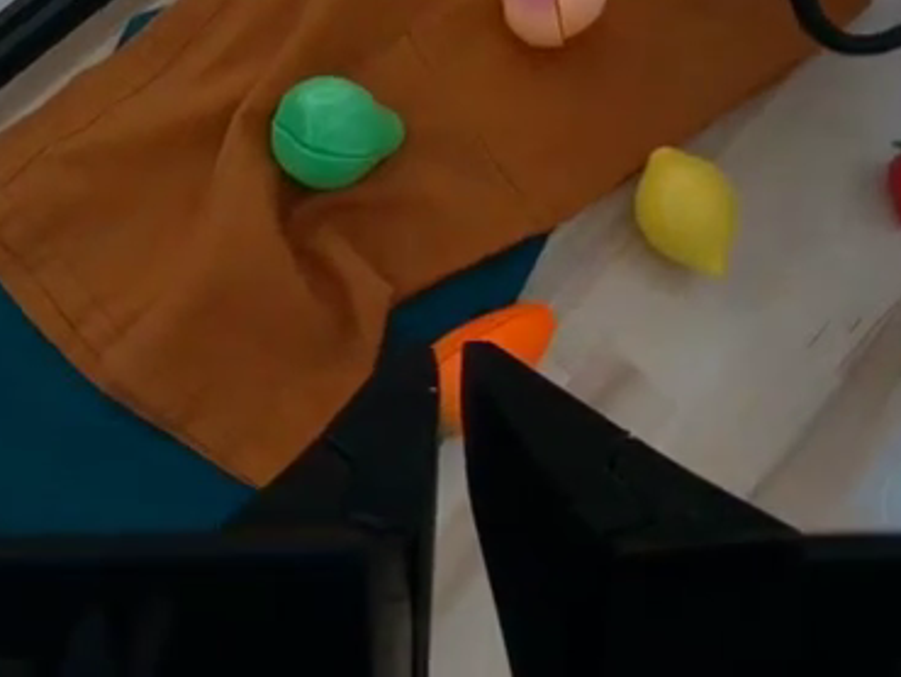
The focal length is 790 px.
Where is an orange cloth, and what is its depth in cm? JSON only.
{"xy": [154, 266], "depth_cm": 35.7}
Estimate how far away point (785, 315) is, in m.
0.38
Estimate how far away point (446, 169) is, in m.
0.38
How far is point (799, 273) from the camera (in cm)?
38.4
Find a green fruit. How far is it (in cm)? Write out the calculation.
Position in the image: (334, 132)
Endpoints: (287, 175), (370, 93)
Apparent size = sqrt((370 - 287)**2 + (175 - 93)**2) = 117 px
True size ~ 5.2 cm
Depth = focal length * true size / apparent size = 790 * 5.2 / 117 = 35.1 cm
